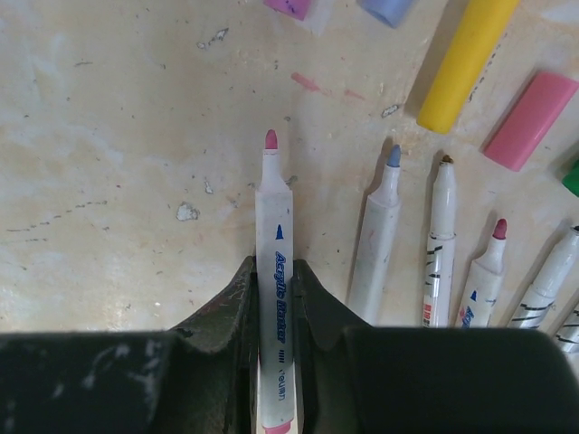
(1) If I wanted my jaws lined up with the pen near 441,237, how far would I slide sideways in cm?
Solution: right: 6.0 cm
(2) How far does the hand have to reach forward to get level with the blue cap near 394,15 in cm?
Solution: 2.8 cm
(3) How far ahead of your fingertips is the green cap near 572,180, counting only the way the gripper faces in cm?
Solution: 0.7 cm
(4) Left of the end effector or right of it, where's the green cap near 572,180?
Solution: right
